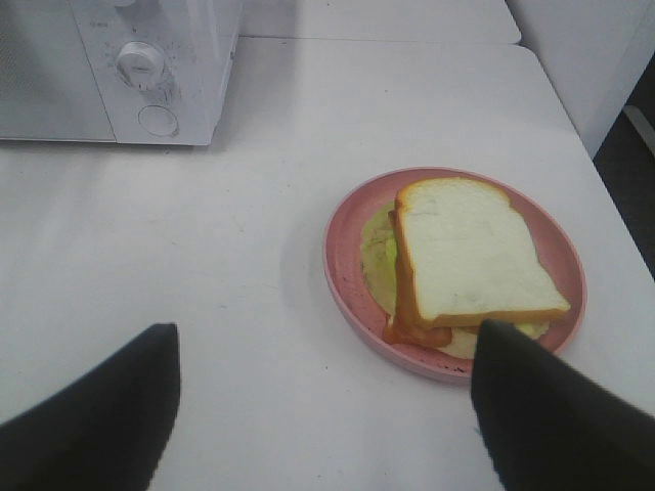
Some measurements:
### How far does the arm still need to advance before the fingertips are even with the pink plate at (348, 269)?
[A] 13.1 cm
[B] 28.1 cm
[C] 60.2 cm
B

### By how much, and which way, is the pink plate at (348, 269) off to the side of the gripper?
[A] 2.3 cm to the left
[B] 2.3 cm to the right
B

